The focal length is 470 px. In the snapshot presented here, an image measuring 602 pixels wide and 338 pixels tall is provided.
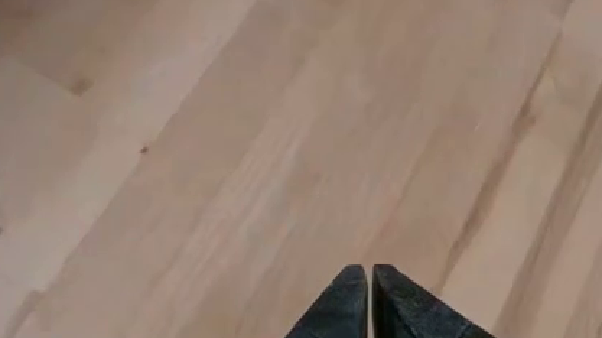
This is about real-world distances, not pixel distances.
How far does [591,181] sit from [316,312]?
314 millimetres

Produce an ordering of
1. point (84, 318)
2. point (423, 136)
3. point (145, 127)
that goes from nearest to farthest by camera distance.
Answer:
1. point (84, 318)
2. point (145, 127)
3. point (423, 136)

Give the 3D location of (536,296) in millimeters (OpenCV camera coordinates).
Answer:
(153, 83, 288)

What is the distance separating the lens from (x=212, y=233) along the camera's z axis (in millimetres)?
267

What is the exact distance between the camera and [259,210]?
274 millimetres

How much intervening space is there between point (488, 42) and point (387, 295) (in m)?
0.293

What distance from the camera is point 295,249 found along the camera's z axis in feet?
0.892

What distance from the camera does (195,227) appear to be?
26.6cm

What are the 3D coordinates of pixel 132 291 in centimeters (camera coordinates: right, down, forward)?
(-9.0, 6.6, 25.3)

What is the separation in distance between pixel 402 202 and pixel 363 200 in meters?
0.025

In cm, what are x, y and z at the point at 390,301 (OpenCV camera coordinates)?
(1.6, 2.4, 8.1)

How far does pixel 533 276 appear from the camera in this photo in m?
0.291

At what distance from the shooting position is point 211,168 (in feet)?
0.905

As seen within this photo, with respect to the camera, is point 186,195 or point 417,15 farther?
point 417,15

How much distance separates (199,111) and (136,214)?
0.069 m

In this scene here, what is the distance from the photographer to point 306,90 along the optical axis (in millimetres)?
297

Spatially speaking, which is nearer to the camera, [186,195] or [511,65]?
[186,195]

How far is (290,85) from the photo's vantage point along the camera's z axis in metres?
0.296

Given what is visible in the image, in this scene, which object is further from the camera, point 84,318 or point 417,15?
point 417,15

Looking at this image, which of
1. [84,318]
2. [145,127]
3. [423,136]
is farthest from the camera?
[423,136]

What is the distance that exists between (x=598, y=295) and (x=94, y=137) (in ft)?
1.088

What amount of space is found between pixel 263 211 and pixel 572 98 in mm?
237

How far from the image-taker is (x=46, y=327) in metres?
0.242
